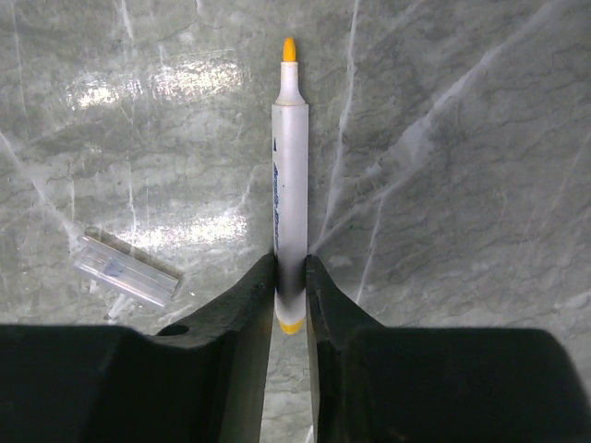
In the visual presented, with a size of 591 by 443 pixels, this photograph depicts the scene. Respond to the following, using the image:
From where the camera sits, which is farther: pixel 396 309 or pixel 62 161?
pixel 396 309

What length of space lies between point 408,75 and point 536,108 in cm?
4.7

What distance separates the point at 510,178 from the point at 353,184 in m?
0.06

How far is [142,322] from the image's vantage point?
16.5 cm

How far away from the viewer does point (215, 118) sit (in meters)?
0.13

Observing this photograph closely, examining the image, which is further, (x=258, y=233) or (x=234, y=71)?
(x=258, y=233)

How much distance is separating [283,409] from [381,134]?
0.471 ft

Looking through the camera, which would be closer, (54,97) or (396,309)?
(54,97)

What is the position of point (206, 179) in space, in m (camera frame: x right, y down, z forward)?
(-0.037, -0.015, 0.139)

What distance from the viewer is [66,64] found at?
0.406 feet

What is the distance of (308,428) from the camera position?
19.0 centimetres

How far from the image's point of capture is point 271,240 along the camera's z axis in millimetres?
148

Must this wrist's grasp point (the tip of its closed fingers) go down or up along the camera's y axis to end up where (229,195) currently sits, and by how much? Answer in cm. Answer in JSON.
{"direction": "up", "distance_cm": 2.8}

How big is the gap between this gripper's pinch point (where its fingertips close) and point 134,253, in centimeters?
6.5

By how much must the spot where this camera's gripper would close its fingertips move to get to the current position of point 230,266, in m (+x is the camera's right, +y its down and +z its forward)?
(-0.025, 0.001, 0.004)

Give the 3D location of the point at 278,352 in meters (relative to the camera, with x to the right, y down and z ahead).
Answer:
(-0.011, 0.062, 0.170)

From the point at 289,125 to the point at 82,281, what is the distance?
11.5 centimetres

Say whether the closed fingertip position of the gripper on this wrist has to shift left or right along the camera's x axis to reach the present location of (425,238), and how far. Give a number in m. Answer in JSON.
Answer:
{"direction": "right", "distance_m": 0.055}

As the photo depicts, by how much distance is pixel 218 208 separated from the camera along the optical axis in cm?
14.3

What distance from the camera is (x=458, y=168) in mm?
135

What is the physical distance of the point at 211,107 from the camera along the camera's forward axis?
0.13m

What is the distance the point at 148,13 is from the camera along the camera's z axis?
117 millimetres

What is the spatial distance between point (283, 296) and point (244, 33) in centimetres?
9.6

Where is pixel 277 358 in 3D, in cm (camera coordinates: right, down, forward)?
(-1.2, 6.6, 17.2)

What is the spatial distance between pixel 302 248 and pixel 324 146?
0.04 metres
